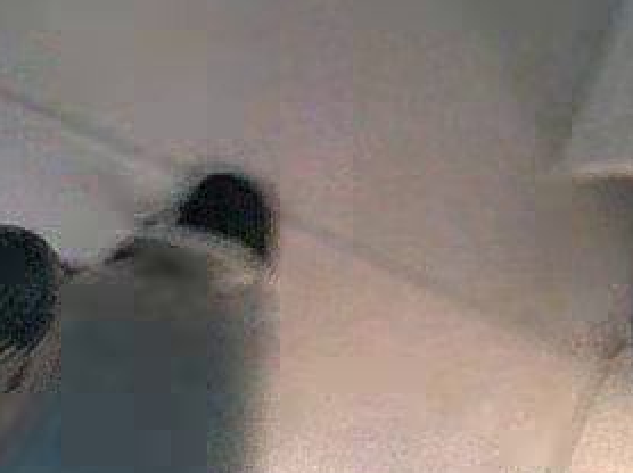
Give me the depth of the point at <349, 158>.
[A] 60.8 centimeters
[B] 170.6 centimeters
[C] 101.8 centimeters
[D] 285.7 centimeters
A
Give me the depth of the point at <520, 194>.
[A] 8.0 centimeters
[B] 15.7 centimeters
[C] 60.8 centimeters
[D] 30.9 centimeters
C
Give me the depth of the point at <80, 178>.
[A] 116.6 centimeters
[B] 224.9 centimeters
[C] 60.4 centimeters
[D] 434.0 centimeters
C
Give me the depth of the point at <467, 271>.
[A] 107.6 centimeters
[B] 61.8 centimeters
B
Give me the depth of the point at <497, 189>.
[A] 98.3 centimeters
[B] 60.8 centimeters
B
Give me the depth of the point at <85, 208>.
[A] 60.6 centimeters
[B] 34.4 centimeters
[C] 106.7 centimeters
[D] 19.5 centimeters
A
